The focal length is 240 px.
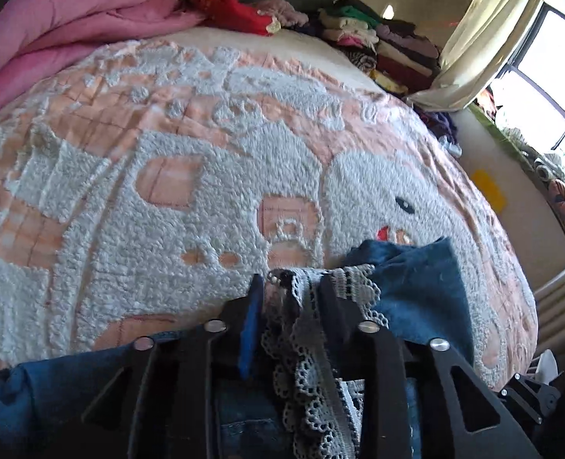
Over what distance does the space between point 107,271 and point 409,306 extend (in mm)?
185

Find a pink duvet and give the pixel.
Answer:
[56, 36]

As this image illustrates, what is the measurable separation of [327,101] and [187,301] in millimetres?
351

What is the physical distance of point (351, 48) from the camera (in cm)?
116.1

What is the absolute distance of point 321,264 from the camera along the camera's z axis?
0.160 metres

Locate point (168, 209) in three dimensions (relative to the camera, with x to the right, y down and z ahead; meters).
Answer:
(-0.074, -0.013, 0.142)

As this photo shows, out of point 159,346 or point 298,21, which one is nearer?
point 159,346

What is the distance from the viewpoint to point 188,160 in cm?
17.1

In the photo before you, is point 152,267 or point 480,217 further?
point 480,217

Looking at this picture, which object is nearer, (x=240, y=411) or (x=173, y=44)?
(x=240, y=411)

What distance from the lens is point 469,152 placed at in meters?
1.248

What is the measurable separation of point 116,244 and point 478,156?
1.884 m

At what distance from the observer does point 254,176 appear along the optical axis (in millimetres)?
184

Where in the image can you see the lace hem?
(308, 350)

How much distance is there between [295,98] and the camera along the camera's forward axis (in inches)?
11.98

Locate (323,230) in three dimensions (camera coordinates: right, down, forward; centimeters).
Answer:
(3.1, 0.1, 17.7)

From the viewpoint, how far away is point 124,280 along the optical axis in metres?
0.108

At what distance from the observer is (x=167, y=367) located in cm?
6.4

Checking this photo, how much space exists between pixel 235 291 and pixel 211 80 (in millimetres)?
294
